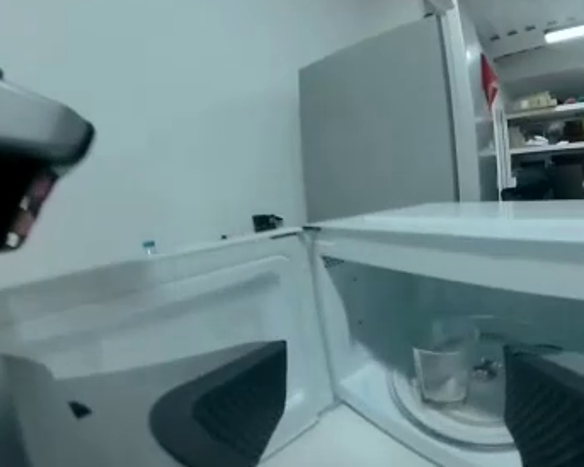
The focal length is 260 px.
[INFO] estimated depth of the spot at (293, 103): 94.7 centimetres
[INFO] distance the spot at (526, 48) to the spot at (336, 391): 383.3 centimetres
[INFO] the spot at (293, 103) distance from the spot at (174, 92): 42.0 centimetres
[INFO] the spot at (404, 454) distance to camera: 21.7 centimetres
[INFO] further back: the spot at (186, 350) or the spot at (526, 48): The spot at (526, 48)
